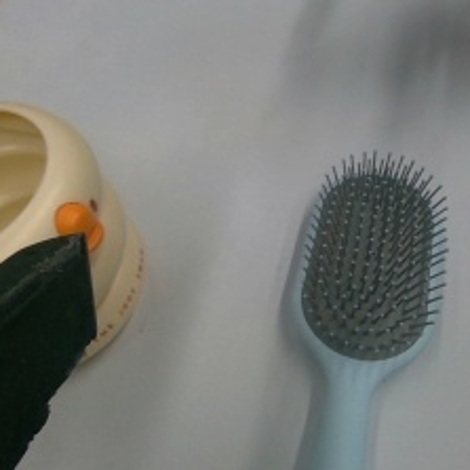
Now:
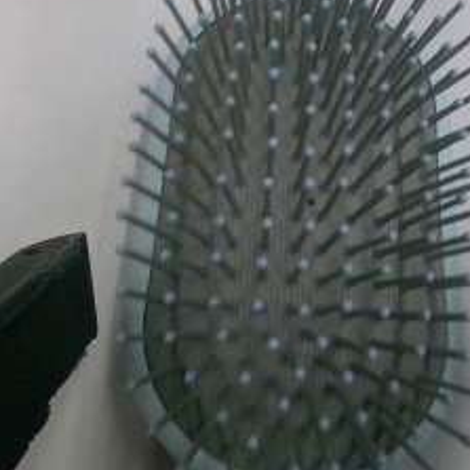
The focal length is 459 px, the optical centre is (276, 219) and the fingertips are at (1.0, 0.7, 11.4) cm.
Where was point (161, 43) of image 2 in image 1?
[321, 194]
